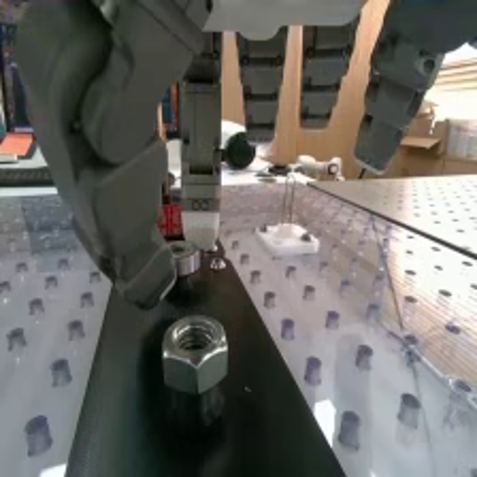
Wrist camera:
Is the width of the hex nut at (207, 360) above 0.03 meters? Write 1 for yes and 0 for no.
0
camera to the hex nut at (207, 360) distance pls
3.1 inches.
